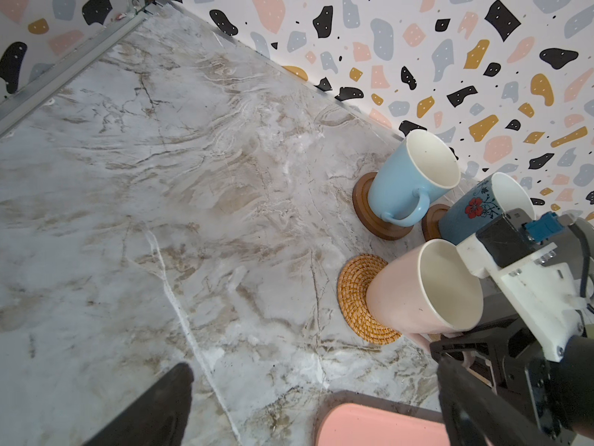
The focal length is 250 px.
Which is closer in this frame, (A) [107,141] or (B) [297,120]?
(A) [107,141]

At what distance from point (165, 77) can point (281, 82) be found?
0.17m

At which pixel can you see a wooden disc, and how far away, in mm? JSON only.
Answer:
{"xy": [363, 201], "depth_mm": 367}

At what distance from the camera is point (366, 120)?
480 mm

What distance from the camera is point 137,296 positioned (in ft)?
0.78

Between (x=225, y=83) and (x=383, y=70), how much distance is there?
270 millimetres

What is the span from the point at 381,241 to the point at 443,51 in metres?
0.31

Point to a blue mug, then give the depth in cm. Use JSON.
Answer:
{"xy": [397, 181], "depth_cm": 30.0}

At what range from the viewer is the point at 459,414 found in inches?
2.96

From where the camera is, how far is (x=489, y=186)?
12.38 inches

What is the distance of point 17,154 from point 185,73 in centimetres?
20.7

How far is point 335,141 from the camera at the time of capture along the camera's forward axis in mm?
418

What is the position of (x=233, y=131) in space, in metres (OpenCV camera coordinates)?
(-0.085, -0.116, 0.354)

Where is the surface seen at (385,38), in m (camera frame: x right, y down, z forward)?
(0.144, -0.278, 0.405)

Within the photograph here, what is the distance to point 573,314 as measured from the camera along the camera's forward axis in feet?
0.53

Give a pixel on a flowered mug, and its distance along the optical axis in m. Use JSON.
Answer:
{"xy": [466, 216], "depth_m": 0.341}

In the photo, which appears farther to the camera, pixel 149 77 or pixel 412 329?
pixel 149 77

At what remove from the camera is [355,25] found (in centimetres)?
40.2

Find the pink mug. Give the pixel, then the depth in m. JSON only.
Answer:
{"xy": [397, 293], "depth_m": 0.231}

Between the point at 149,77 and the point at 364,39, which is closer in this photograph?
the point at 149,77

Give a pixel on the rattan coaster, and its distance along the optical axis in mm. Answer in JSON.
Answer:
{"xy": [351, 297], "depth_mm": 298}

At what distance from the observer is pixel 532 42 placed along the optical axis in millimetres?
358
